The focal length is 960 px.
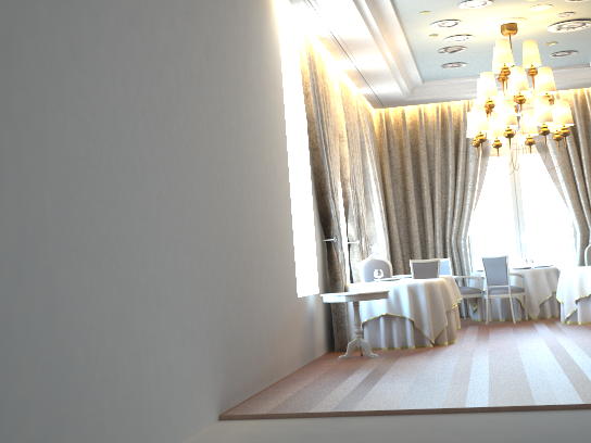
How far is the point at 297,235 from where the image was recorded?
12.4m

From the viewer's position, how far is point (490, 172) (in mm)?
24954

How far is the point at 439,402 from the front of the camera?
754cm

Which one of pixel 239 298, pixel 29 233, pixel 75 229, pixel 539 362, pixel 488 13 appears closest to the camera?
pixel 29 233

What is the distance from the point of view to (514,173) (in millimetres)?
18544

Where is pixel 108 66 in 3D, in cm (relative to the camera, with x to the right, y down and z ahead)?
(-114, -94, 576)

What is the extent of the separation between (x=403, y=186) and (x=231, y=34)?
33.7 feet

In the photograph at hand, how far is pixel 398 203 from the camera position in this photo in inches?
737

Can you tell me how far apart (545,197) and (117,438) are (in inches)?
810

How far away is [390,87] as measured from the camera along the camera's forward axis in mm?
16402

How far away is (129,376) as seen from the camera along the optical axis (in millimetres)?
5779

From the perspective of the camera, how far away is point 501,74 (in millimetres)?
13163

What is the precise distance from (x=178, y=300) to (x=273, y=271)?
3081 millimetres

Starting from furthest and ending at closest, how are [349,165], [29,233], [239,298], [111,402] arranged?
1. [349,165]
2. [239,298]
3. [111,402]
4. [29,233]

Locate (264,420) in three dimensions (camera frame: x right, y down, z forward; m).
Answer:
(-0.24, 1.50, 7.40)

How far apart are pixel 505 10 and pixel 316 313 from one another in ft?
15.6

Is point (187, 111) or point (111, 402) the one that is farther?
point (187, 111)

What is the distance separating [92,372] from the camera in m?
5.25

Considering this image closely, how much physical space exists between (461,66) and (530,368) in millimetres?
7989

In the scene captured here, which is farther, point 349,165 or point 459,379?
point 349,165

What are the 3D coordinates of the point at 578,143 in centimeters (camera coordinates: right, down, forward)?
(527, -146, 1810)

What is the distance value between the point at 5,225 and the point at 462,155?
48.0 feet

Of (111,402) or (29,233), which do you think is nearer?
(29,233)
